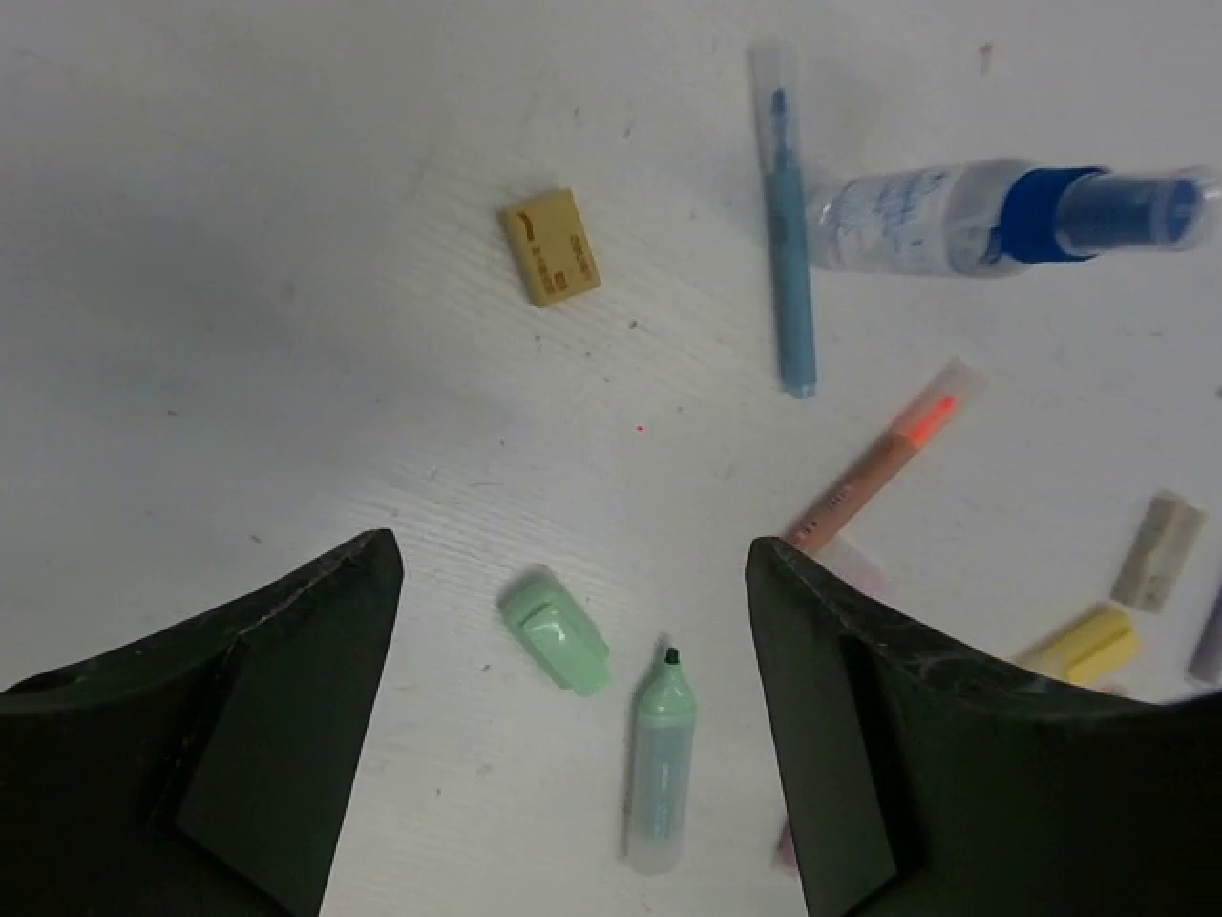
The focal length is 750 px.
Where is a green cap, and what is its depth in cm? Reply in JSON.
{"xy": [554, 631], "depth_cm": 26.9}
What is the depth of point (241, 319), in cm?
23.0
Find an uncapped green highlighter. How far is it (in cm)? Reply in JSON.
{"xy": [659, 763], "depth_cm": 30.1}
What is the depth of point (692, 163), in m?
0.255
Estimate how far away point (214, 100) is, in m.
0.213
